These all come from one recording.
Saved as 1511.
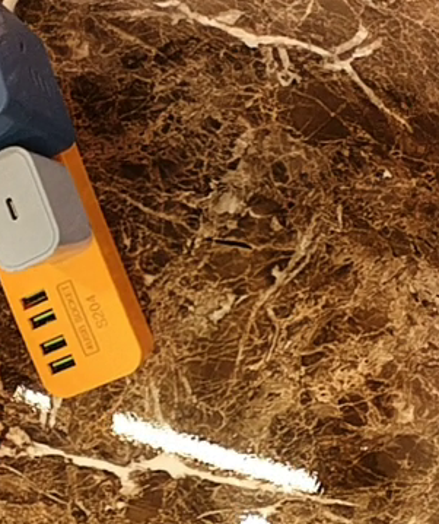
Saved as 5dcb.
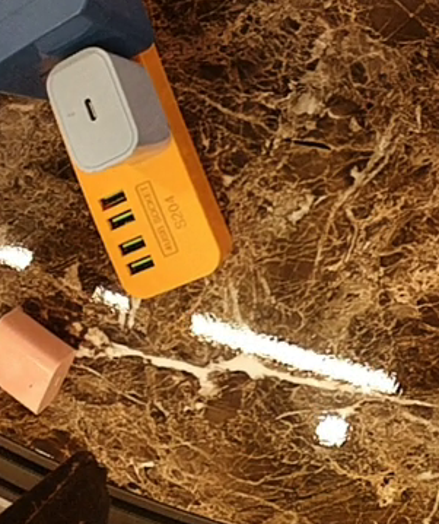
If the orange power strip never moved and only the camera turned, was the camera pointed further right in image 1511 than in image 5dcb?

yes

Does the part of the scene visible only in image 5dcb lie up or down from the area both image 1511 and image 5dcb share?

down

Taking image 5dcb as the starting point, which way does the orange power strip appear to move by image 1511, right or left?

left

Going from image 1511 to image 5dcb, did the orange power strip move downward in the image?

no

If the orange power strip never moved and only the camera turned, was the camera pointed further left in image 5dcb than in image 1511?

yes

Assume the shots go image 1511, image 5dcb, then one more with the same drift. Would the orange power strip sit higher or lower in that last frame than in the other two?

higher

